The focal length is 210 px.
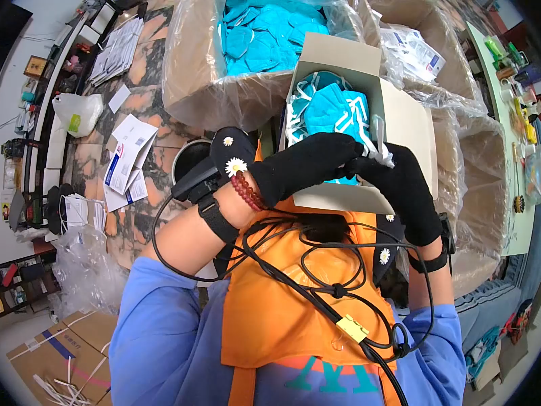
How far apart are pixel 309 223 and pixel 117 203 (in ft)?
3.747

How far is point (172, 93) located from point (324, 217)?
529 mm

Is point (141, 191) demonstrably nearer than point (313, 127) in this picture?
No

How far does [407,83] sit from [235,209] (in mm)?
552

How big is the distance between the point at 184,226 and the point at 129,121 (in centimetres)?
110.1

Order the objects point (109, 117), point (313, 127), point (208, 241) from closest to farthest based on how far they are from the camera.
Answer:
point (208, 241) < point (313, 127) < point (109, 117)

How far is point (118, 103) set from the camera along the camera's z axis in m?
0.956

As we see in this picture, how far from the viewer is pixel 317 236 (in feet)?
1.470

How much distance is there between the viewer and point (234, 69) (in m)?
0.525

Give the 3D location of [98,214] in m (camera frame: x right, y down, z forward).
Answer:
(-1.053, 0.079, 0.954)

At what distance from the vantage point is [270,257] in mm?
342

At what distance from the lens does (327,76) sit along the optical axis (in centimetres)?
39.7

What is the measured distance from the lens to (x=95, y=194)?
1025 mm

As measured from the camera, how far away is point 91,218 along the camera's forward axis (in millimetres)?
922

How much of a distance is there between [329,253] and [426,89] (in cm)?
52.3

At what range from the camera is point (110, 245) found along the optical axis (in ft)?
3.377

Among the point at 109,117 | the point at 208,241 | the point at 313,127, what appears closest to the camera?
the point at 208,241

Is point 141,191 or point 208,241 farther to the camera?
point 141,191

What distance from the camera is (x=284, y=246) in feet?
1.210

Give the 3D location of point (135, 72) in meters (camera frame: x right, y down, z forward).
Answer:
(-0.879, -0.858, 0.943)

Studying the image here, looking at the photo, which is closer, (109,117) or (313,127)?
(313,127)

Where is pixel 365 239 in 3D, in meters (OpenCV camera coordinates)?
(0.215, 0.082, 0.432)

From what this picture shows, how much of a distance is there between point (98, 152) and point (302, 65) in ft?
4.464
